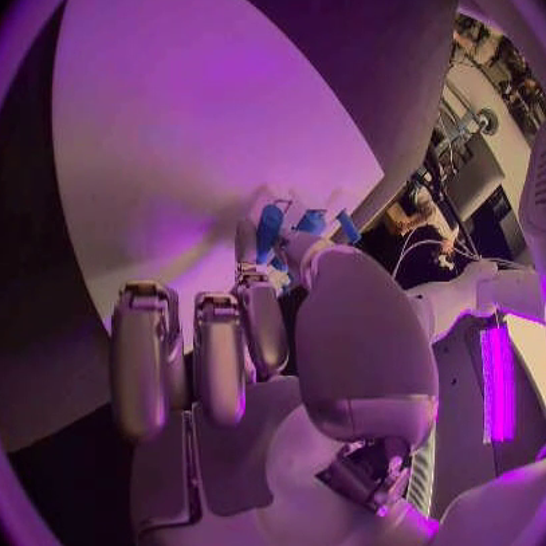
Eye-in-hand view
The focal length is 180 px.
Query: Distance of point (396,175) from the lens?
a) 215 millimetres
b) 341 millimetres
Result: b)
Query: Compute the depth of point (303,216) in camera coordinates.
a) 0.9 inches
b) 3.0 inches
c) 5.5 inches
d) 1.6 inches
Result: c)
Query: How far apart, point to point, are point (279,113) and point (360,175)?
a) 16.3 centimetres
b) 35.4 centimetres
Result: a)
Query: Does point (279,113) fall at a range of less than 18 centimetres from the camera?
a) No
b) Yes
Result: b)
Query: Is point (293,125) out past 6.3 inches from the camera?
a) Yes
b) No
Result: b)
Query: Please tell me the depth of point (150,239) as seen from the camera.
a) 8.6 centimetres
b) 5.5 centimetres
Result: a)
